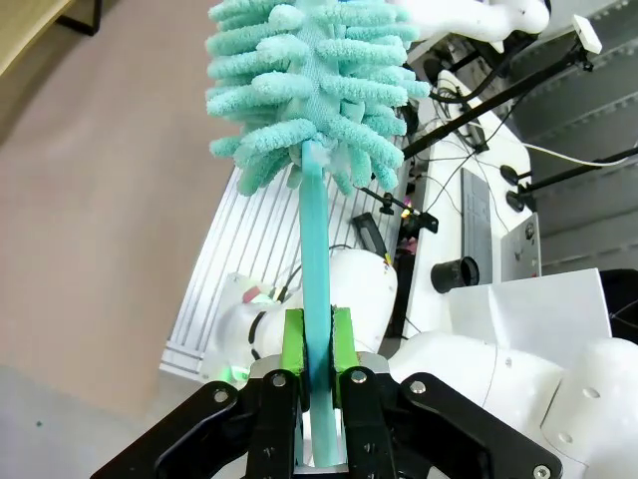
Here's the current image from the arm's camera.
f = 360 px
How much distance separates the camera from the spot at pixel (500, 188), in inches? 47.1 in
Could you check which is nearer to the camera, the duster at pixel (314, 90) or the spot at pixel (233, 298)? the duster at pixel (314, 90)
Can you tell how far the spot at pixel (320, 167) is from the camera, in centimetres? 11.3 cm
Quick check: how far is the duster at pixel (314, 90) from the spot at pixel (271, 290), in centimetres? 70.5 cm
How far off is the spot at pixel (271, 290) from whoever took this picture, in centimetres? 78.5 cm
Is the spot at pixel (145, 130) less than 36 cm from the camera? no
